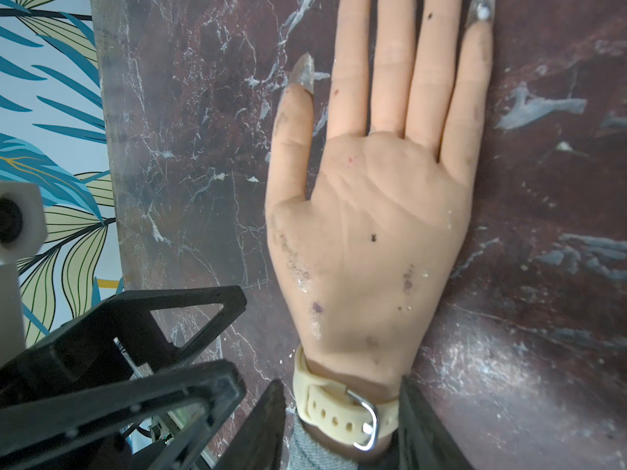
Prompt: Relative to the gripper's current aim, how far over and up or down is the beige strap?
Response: left 5 mm; down 18 mm

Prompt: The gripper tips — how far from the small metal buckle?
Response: about 25 mm

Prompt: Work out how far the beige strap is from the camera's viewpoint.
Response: about 108 mm

